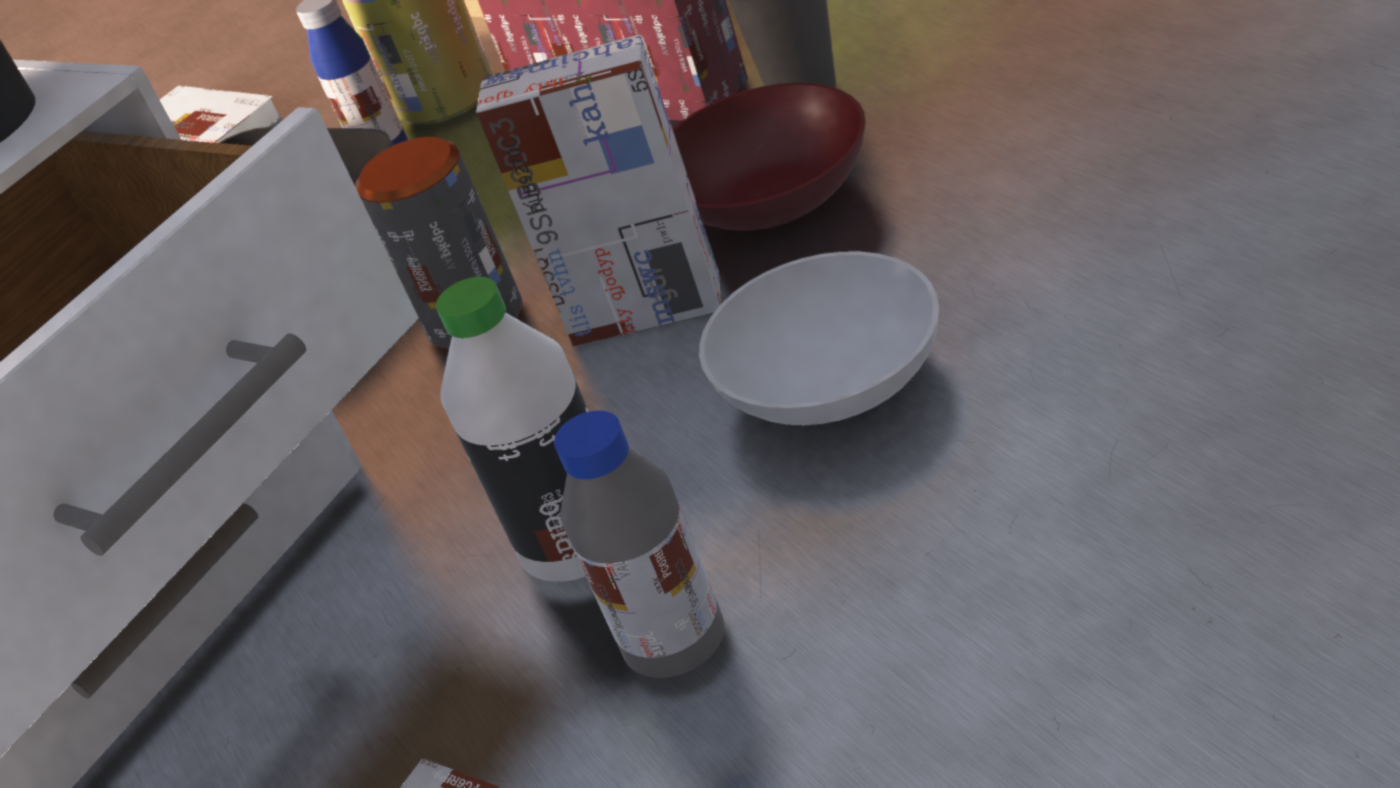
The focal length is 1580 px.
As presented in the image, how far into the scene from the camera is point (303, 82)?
1390mm

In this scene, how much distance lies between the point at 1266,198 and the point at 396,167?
507 mm

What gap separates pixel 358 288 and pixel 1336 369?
47.7 cm

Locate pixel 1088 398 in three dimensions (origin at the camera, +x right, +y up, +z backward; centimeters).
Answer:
(20.0, -0.2, -81.3)

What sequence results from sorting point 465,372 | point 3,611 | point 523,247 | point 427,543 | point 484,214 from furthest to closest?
point 523,247 > point 484,214 > point 427,543 > point 465,372 > point 3,611

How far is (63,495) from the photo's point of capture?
62.4cm

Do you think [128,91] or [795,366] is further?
[795,366]

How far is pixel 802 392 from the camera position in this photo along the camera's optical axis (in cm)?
87.3

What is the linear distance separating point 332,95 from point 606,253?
14.74 inches

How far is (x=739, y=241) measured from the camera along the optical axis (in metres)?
1.011

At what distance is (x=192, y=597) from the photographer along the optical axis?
2.729ft

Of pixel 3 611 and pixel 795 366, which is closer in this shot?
pixel 3 611

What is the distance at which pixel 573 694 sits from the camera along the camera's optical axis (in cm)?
75.5

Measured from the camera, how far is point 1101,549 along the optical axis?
73.4cm

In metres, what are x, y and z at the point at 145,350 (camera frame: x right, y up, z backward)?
(-0.227, 0.018, -0.647)

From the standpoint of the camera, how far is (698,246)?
3.045ft

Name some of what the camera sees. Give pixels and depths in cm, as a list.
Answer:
- box [601,190]: 90.2 cm
- can [433,226]: 94.1 cm

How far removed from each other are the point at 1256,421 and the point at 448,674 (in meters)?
0.416
